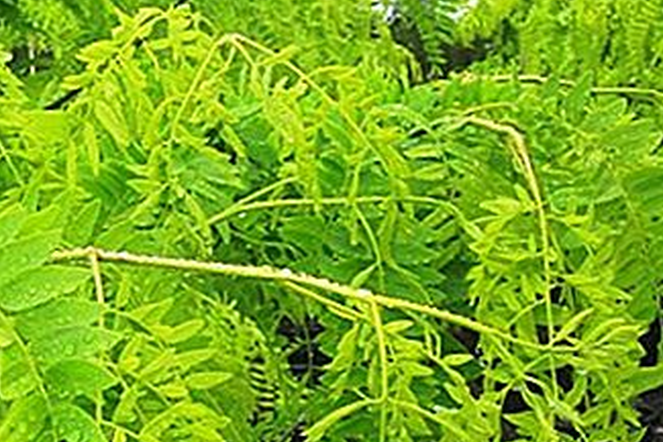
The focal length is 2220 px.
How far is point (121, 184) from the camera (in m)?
1.37
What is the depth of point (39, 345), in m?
1.05
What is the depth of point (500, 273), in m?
1.29
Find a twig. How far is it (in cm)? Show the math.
Location: (288, 280)
Edge pixels: (52, 255), (541, 345)
Span in the image = √((541 - 52)² + (345 - 255)²) = 497 px
Physical span ≈ 24.6 cm
Depth = focal length × physical span / span in the image = 2220 × 24.6 / 497 = 109.9 cm
